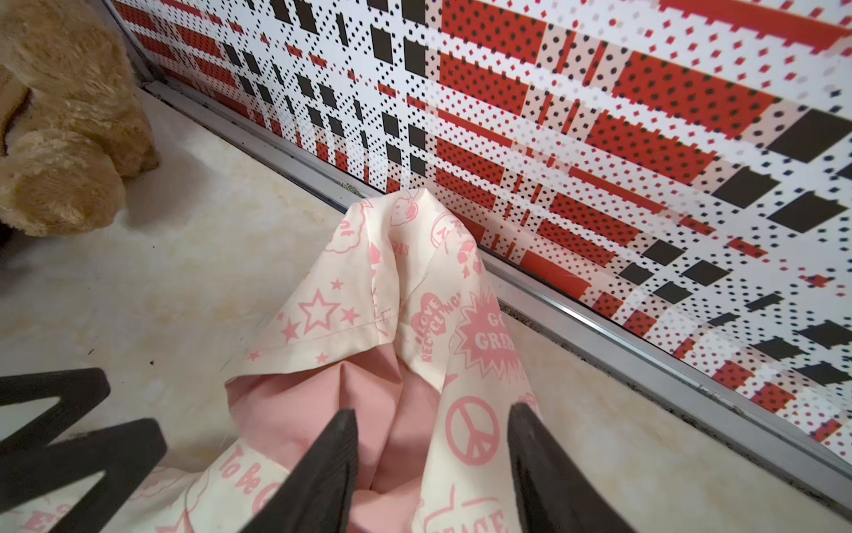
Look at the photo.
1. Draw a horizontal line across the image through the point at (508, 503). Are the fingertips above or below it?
above
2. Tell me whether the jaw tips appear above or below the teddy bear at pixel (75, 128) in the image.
below
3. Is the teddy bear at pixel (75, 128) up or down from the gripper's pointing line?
up
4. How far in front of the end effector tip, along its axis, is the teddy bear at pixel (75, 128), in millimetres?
220
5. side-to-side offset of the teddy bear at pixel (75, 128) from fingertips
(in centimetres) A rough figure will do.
left by 32
